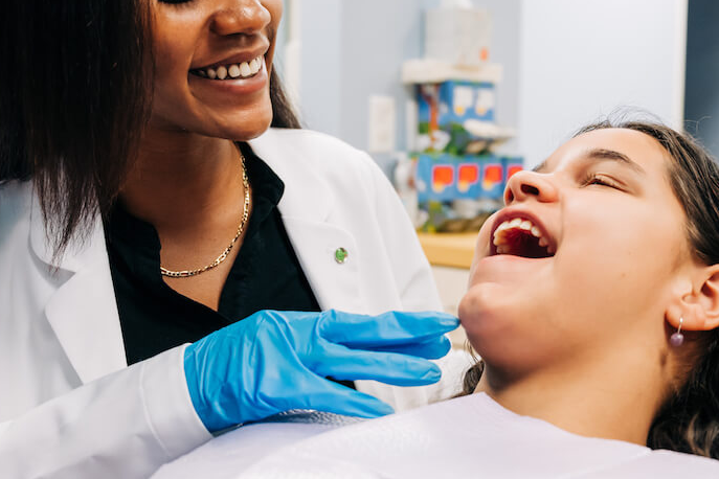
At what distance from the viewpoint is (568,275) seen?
0.98 m

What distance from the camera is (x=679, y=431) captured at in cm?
101

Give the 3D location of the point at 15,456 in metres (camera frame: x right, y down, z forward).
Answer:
(-0.31, 0.20, 0.84)

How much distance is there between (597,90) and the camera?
15.7 ft

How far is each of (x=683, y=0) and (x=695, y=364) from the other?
167 inches

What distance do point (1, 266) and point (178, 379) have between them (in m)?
0.32

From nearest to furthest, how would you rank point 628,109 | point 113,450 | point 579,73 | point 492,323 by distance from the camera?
point 113,450 → point 492,323 → point 628,109 → point 579,73

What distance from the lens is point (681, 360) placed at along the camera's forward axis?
1.04 meters

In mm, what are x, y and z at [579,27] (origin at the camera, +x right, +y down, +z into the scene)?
(1133, -1092, 4684)

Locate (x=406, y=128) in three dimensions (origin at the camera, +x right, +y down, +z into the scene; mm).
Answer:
(136, -322, 2642)

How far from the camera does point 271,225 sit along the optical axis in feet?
4.03

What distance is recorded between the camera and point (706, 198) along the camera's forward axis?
1054 millimetres

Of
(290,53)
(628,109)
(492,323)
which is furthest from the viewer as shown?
(290,53)

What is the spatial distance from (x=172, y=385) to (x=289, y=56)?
296cm

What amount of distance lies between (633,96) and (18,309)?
429 centimetres

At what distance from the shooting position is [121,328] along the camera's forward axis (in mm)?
1078

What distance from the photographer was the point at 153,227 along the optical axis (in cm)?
112

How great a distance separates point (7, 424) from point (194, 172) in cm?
39

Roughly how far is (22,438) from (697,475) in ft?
1.98

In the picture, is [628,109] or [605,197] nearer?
[605,197]

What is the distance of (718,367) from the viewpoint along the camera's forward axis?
40.6 inches

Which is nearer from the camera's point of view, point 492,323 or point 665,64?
point 492,323

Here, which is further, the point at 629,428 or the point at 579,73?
the point at 579,73
